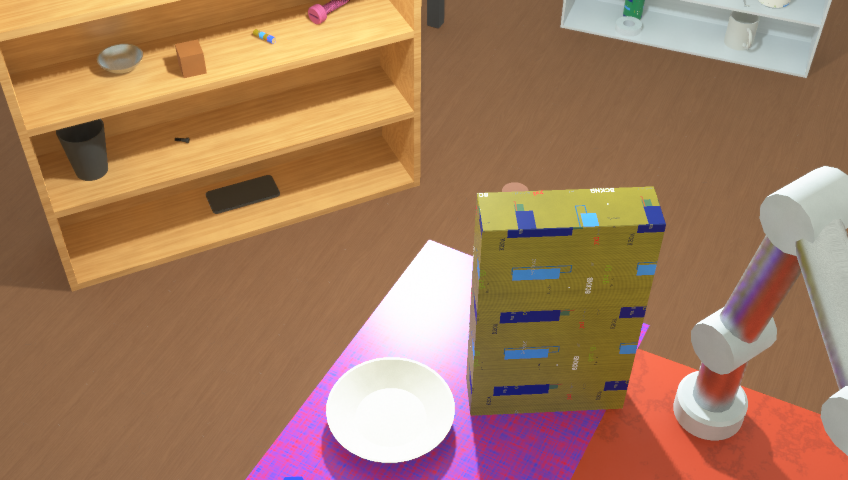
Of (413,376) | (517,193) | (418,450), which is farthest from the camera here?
(413,376)

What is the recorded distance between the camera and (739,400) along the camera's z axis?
121.7cm

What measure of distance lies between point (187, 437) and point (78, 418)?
215 mm

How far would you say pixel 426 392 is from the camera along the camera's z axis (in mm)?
1253

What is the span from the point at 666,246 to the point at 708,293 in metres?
0.153

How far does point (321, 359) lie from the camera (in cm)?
207.7

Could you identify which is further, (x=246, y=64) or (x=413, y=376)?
(x=246, y=64)

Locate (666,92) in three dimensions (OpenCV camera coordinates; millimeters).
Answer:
(622, -379, 2700)

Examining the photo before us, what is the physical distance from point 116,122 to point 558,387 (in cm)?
133.3

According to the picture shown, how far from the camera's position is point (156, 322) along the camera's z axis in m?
2.142

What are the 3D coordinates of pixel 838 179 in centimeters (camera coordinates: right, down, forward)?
(37.8, -5.5, 95.9)

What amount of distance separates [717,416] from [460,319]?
1.110ft

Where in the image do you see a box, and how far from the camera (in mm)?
(559,297), 1100 mm

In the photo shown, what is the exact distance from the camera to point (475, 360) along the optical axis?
1.166m

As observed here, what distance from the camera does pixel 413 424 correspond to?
1227 millimetres

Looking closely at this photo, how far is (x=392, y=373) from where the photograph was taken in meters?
1.268

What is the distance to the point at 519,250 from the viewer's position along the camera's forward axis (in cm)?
104.6

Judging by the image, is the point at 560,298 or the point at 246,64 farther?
the point at 246,64
